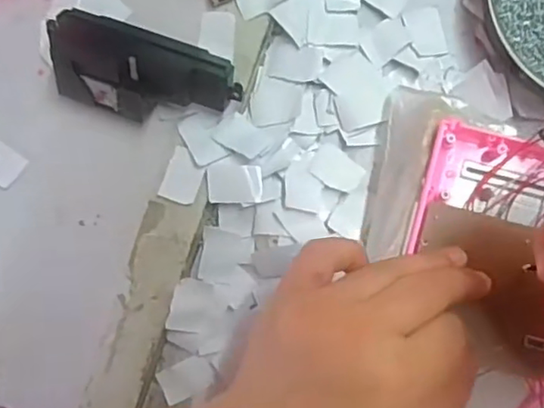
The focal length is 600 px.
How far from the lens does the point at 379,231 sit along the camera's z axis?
309 millimetres

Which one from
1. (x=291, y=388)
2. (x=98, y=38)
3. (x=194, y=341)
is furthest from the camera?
(x=194, y=341)

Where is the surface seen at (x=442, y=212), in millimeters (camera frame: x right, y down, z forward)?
(87, 4, 299)

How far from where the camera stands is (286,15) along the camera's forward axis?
1.096ft

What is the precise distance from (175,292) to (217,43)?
13.9cm

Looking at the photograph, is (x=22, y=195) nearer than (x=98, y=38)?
No

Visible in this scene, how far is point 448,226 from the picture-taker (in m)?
0.30

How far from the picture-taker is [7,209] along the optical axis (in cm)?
33.9

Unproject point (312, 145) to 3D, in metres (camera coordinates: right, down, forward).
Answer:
(0.023, -0.033, 0.336)

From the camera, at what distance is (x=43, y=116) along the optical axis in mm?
340

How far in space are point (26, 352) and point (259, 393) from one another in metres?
0.16

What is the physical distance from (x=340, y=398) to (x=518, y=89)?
0.21m

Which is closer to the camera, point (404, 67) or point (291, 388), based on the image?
point (291, 388)

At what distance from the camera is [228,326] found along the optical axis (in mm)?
334

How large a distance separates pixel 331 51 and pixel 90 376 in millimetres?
224

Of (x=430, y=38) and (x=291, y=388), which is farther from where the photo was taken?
(x=430, y=38)

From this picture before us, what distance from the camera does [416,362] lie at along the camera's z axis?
23.0cm

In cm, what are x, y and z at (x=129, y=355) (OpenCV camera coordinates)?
(-7.7, 8.2, 32.3)

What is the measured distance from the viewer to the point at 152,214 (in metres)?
0.33

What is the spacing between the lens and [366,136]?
339 mm

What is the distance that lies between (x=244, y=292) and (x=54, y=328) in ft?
0.35

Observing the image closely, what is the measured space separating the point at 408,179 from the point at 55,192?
7.63 inches

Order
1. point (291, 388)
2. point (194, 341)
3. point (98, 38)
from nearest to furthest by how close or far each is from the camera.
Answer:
point (291, 388), point (98, 38), point (194, 341)
